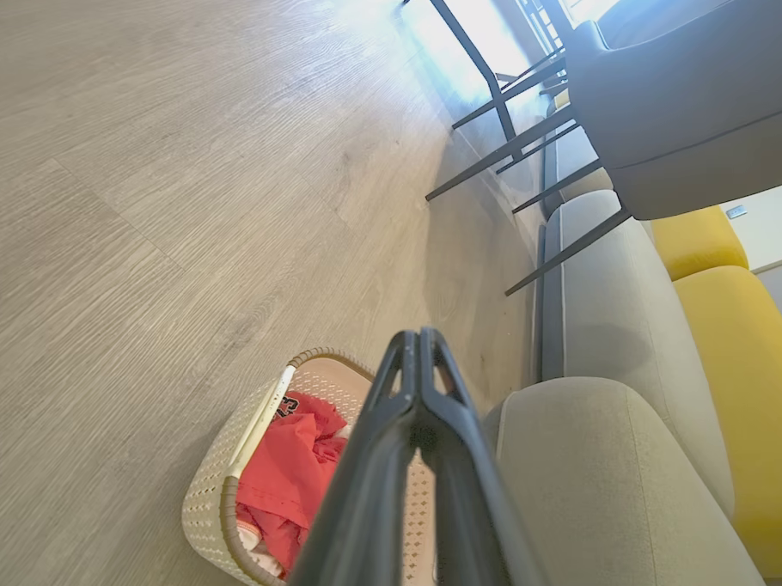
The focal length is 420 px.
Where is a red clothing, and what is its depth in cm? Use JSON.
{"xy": [295, 458], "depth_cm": 46.1}
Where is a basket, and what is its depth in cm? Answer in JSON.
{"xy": [321, 375], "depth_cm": 51.1}
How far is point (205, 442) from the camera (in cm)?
47.8
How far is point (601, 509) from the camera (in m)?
0.55
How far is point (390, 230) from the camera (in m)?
0.94
